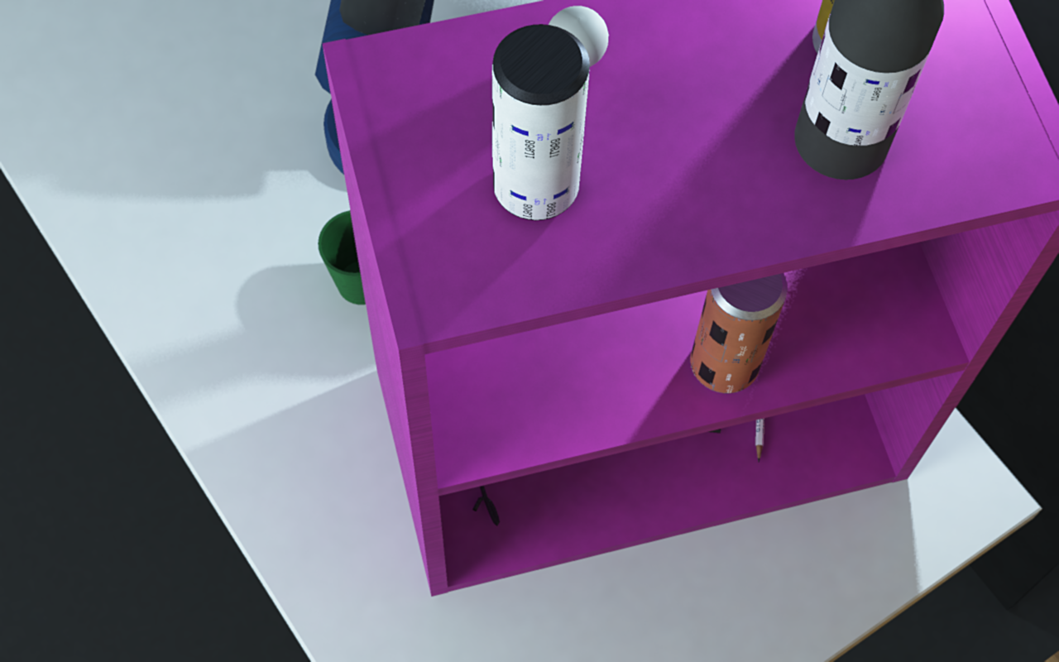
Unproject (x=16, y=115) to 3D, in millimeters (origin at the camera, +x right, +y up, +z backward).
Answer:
(-517, 217, -1609)

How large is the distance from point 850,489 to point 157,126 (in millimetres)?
769

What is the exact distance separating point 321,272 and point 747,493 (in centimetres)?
45.8

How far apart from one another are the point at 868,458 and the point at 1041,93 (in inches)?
19.79

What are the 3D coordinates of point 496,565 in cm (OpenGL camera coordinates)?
(-2.9, -20.6, -139.9)

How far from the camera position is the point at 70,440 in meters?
2.41

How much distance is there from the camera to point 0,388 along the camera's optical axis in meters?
2.45

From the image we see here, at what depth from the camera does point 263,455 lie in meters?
1.46

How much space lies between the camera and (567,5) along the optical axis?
104.8 cm

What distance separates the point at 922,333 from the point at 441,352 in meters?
0.37

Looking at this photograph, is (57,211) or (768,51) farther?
(57,211)

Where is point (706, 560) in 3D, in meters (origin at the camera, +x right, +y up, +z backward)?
(0.157, -0.204, -1.420)

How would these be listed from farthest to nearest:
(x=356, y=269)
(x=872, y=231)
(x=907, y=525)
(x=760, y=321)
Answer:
(x=356, y=269) > (x=907, y=525) > (x=760, y=321) > (x=872, y=231)

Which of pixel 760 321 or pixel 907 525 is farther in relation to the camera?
pixel 907 525

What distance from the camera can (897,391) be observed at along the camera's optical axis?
138.8cm

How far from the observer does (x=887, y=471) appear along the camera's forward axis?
1.44 m

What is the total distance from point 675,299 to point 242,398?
1.507 ft

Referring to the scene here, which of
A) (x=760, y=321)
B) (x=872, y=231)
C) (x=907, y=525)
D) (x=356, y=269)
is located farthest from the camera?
(x=356, y=269)

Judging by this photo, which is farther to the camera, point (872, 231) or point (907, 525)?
point (907, 525)

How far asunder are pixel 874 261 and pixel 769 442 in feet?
0.85

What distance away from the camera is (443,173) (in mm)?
990

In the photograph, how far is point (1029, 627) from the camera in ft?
7.59

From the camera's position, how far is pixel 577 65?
86.5 cm
